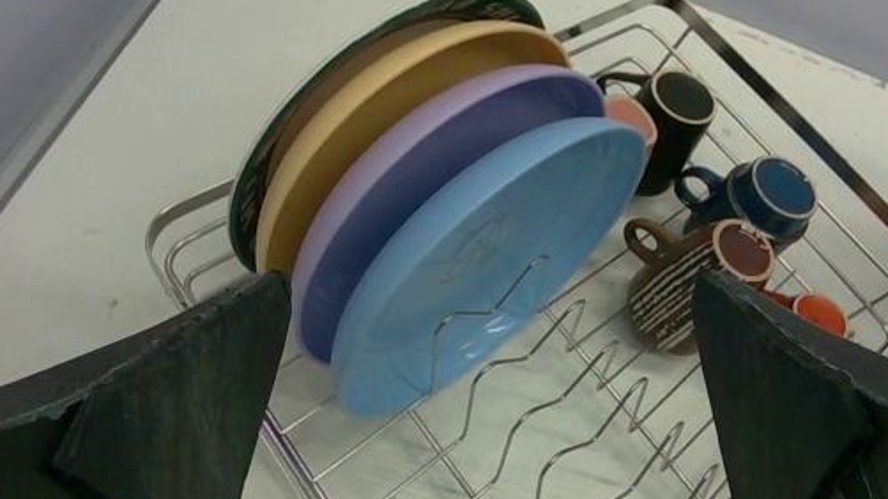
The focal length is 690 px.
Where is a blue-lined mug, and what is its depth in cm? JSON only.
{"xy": [765, 191], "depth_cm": 44.6}
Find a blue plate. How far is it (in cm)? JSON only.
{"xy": [549, 191], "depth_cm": 36.2}
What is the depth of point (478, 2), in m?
0.311
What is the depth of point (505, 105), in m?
0.296
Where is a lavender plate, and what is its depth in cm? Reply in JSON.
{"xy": [489, 110], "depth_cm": 28.9}
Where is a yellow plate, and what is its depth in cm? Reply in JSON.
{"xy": [434, 62], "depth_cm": 28.3}
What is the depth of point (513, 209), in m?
0.359
